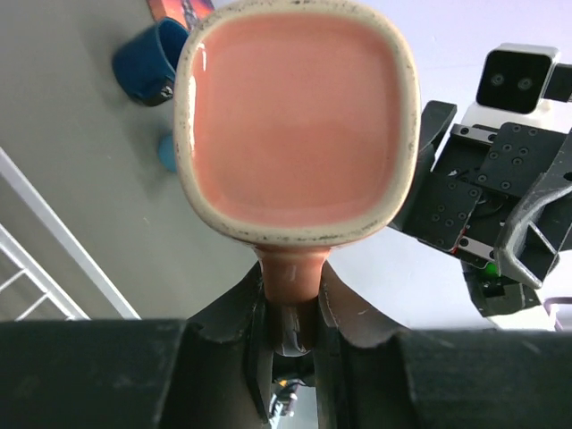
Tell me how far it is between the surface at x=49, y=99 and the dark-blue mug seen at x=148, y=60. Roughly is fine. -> approx. 0.12m
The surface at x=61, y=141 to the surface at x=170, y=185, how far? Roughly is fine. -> approx. 0.15m
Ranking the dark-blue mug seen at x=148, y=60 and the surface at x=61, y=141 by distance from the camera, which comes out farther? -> the dark-blue mug seen at x=148, y=60
